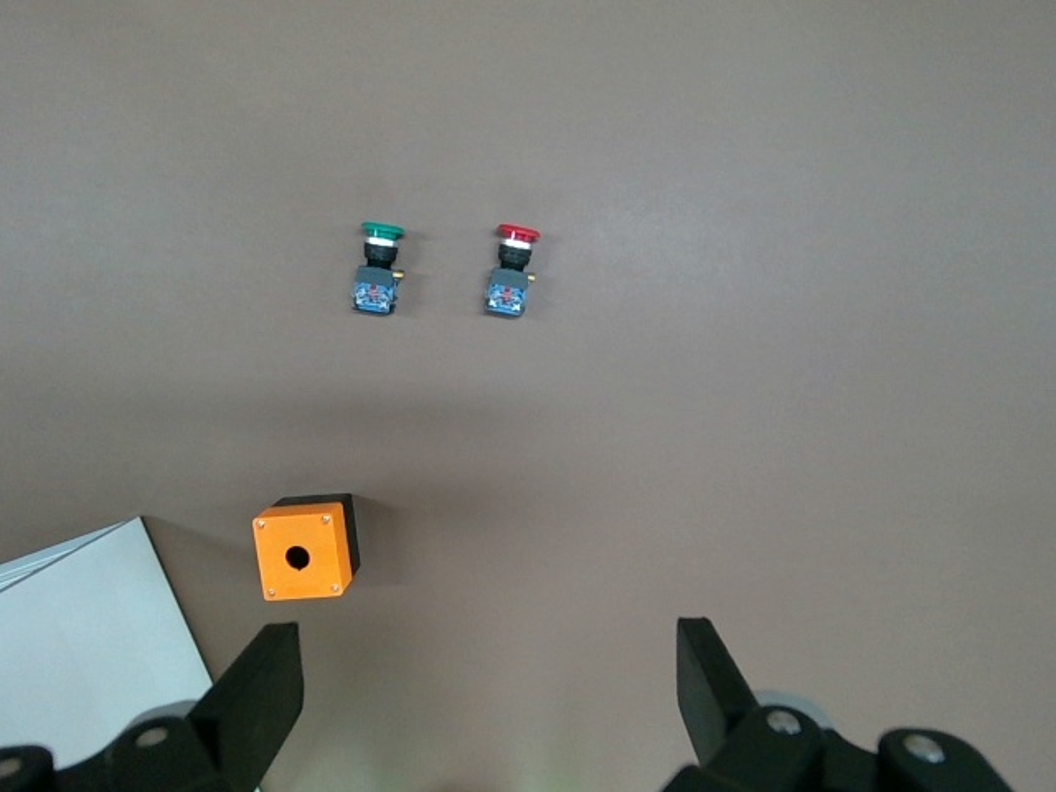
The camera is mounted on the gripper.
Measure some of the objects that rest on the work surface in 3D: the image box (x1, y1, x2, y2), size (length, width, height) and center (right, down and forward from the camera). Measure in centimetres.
1. orange box: [252, 493, 360, 601], [8.6, 7.9, 6.3], [-20.1, 13.5, 59.8] cm

